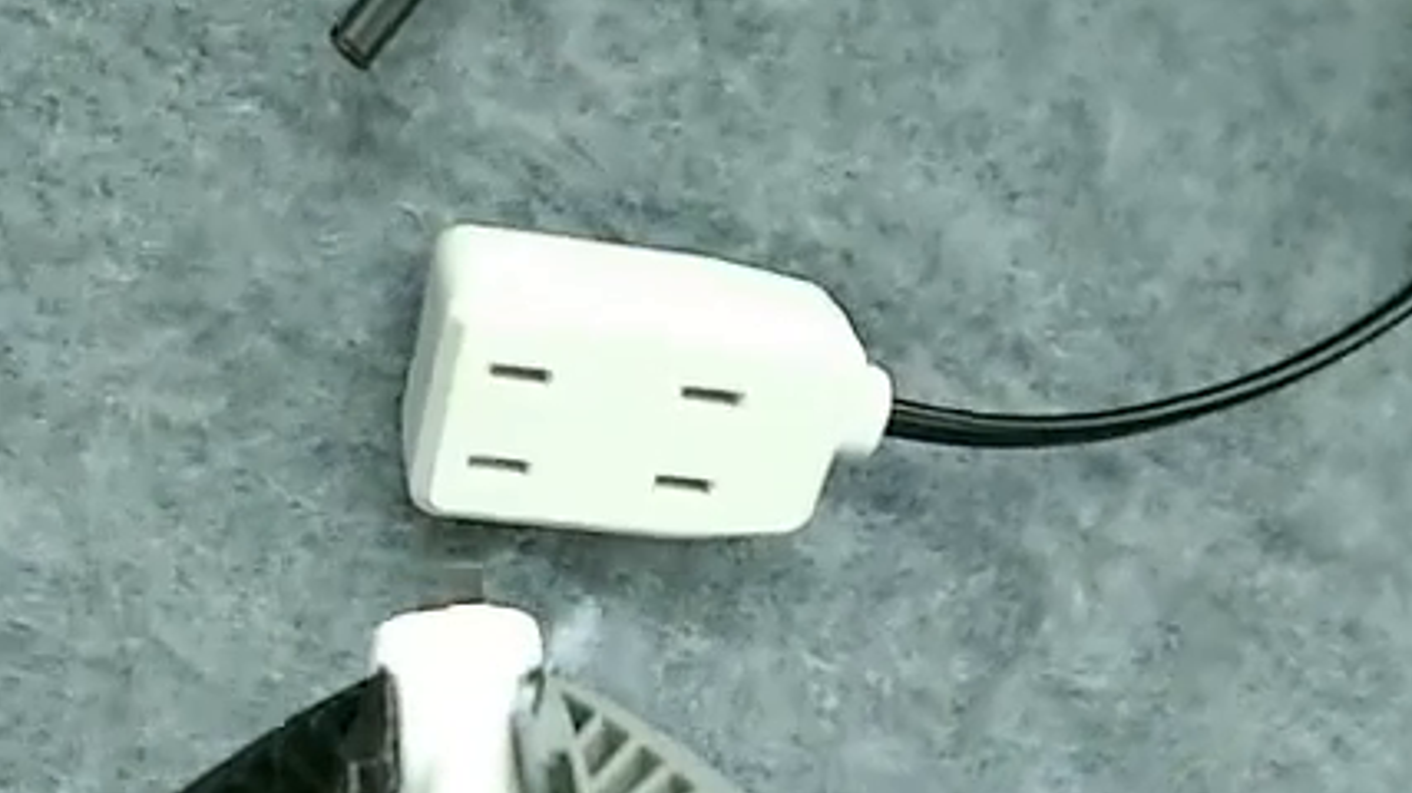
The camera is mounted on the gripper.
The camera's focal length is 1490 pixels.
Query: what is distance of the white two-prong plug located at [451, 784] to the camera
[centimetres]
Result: about 12.9 cm
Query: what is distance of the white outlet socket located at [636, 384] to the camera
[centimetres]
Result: about 16.6 cm
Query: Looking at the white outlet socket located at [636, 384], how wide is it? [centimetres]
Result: about 3.3 cm
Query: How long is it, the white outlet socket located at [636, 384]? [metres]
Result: about 0.057 m
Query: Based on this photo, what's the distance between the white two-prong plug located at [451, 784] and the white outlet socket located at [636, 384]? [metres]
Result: about 0.057 m
